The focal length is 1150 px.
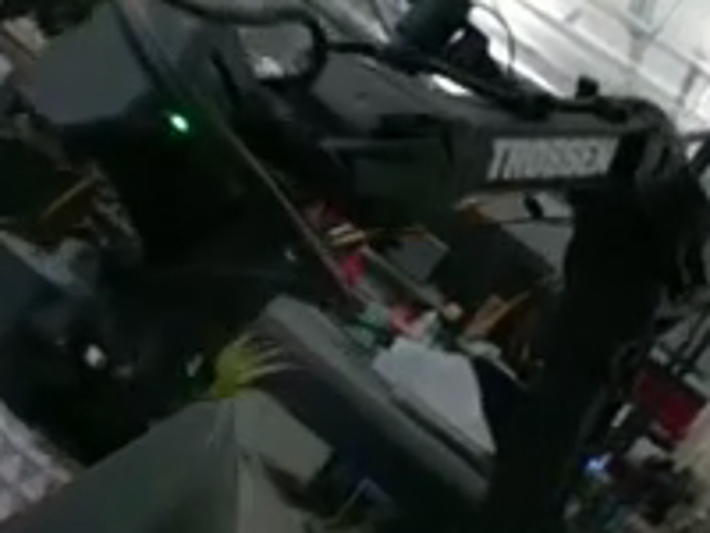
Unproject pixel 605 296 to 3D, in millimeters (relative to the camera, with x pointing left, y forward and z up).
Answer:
(-147, 672, -18)

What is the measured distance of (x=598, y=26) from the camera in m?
4.84

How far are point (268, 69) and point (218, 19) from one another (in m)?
0.03

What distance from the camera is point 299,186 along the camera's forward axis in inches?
16.25

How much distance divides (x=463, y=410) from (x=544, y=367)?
657 mm

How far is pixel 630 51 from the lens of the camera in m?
4.83

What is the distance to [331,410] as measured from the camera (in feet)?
3.91

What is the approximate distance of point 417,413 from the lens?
122.1 centimetres

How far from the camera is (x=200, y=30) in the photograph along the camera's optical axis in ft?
1.25

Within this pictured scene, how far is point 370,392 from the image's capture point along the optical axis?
120.3 centimetres

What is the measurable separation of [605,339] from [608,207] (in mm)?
79

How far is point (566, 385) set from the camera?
2.272 ft

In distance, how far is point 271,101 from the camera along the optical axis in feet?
1.32

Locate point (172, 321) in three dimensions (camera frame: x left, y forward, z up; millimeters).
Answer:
(63, 403, -19)

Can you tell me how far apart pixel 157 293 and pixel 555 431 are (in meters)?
0.37

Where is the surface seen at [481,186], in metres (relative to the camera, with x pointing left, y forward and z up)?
(-0.054, 0.488, 0.034)

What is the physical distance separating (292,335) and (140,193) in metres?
0.87
